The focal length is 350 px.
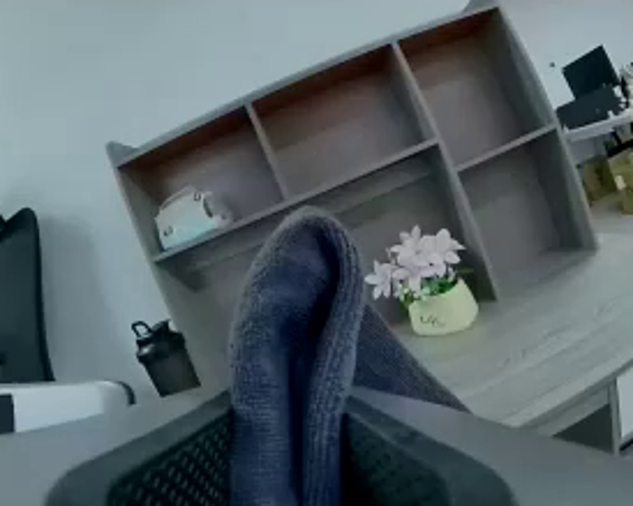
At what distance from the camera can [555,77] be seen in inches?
119.04

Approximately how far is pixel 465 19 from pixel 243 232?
2.159ft

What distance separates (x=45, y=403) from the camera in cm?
13.5

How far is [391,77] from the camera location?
2.255 ft

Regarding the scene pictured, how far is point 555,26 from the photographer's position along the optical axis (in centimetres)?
293.8

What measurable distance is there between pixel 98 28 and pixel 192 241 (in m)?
0.66

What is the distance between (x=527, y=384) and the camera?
1.302 feet

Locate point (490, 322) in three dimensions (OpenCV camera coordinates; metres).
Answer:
(0.311, 0.127, 0.594)

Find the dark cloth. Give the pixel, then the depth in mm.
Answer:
[296,333], 97 mm

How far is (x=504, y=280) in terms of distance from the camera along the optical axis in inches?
28.82

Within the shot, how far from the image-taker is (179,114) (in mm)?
739

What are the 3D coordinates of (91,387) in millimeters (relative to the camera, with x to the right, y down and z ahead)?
(-112, 70, 153)

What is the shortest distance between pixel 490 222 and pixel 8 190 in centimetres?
128.3

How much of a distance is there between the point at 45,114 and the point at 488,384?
3.765 ft

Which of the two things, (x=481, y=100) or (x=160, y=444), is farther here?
(x=481, y=100)

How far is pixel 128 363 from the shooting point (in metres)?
0.82

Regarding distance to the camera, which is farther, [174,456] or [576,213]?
[576,213]

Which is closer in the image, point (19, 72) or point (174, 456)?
point (174, 456)
